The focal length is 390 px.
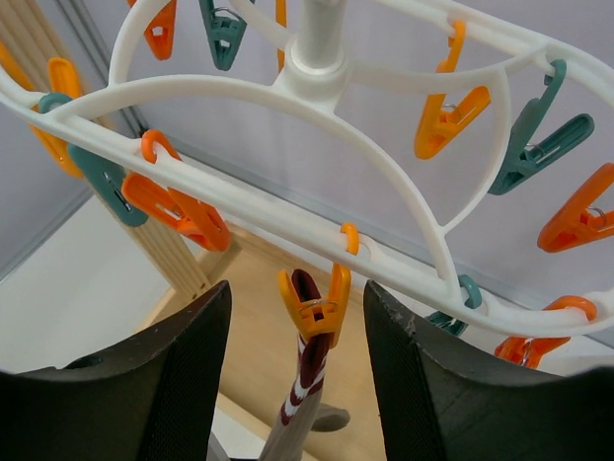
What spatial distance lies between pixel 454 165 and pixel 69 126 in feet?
1.477

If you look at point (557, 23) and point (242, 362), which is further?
point (242, 362)

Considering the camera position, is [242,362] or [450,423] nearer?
[450,423]

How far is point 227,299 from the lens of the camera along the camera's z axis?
0.469 feet

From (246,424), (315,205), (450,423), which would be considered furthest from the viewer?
(315,205)

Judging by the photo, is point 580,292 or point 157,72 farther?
point 157,72

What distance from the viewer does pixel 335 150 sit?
1.941ft

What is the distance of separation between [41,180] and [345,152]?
1.884 ft

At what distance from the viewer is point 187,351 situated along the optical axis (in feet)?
0.309

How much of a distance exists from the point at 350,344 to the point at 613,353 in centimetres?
38.0

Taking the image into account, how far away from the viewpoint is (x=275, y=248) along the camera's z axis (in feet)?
1.992

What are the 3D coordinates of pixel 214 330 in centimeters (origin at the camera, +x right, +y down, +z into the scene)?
(-2.9, 3.1, 12.1)

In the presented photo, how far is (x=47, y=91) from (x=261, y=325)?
41.7 cm

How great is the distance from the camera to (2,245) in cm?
70.6

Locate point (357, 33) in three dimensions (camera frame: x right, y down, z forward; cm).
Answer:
(5.6, -21.6, 42.3)

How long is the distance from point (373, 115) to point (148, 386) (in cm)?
47.8

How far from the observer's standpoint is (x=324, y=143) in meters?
0.593

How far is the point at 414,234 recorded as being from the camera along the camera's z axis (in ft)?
2.133

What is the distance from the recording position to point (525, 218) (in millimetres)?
500

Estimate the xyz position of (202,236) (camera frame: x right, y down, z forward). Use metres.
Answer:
(-0.051, 0.003, 0.190)

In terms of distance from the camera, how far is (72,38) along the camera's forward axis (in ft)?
2.169

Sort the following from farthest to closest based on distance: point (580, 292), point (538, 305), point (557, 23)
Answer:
1. point (538, 305)
2. point (580, 292)
3. point (557, 23)

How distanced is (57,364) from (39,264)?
0.196 metres
